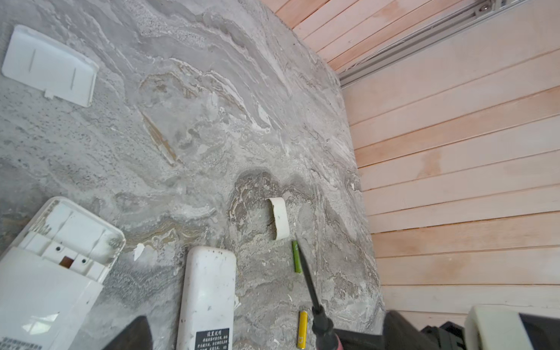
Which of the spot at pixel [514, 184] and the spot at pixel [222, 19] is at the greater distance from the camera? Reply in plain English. Farther: the spot at pixel [514, 184]
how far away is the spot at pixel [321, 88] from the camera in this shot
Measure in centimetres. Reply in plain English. About 62.2 cm.
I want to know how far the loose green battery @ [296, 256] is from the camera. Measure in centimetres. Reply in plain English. Maybe 37.1 cm.
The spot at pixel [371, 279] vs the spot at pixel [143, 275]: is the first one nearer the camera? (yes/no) No
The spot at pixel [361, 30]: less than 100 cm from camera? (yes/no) Yes
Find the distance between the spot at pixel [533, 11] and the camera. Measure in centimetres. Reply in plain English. Somewhere near 60.3 cm.
